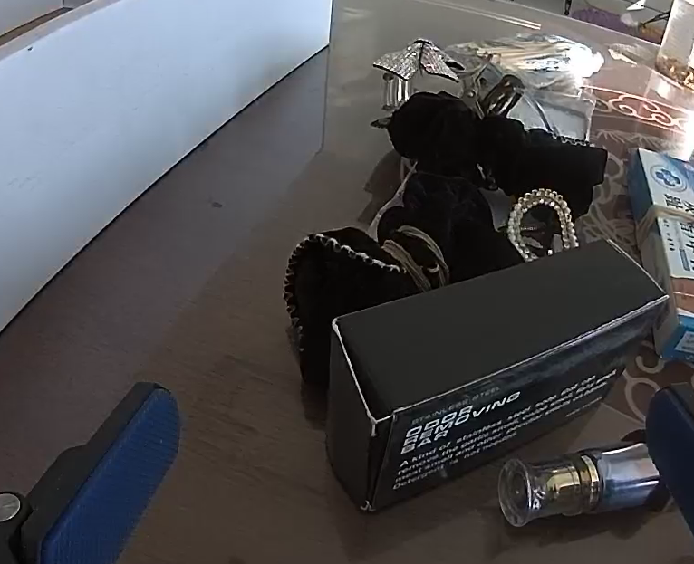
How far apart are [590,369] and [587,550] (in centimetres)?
6.1

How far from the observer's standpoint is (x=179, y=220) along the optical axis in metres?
0.258

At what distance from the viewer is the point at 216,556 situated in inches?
5.97

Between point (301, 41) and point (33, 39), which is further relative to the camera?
point (301, 41)

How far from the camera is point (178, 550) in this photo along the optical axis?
15.2cm

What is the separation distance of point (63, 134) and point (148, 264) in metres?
0.068

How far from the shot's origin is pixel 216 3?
0.863ft

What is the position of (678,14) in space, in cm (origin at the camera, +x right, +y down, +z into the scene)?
(31.2, -25.1, 41.8)

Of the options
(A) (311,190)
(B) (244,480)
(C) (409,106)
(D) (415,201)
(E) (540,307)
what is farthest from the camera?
(A) (311,190)

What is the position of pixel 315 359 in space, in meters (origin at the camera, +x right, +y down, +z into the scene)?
(-0.011, 0.028, 0.198)

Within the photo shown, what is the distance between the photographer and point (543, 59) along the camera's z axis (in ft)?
1.253

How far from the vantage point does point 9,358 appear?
194 millimetres

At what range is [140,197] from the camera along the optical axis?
0.269 m

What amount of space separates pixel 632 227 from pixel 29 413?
0.984 feet

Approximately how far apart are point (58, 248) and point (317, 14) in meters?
0.266

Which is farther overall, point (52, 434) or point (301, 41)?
point (301, 41)

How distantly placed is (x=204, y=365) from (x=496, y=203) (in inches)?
6.09

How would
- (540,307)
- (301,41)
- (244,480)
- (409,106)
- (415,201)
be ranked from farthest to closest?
(301,41) → (409,106) → (415,201) → (244,480) → (540,307)

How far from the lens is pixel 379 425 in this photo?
126 mm

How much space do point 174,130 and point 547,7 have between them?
2.594 metres

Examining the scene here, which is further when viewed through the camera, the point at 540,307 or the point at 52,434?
the point at 52,434

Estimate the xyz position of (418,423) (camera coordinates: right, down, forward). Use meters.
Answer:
(0.017, 0.034, 0.131)

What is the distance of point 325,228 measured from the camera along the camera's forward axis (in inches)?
10.25
